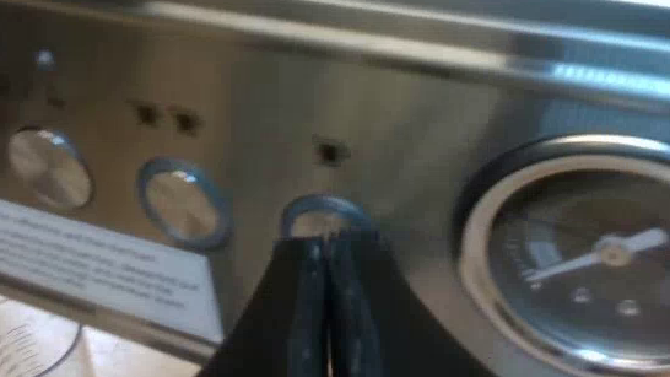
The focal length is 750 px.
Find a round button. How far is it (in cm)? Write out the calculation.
Location: (43, 157)
Endpoints: (19, 132), (86, 203)
Size in pixels = √((86 - 19)² + (203 - 132)²) = 98 px
Physical size ≈ 1.9 cm
Distance from the camera = focal length × physical size / size in pixels = 750 × 1.9 / 98 = 14.5 cm
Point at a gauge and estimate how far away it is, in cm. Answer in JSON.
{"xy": [583, 259], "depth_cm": 11.3}
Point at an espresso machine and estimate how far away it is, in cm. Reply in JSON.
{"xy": [239, 48], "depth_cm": 11.5}
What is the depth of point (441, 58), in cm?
10.3
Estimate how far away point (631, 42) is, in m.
0.092
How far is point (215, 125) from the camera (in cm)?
12.6
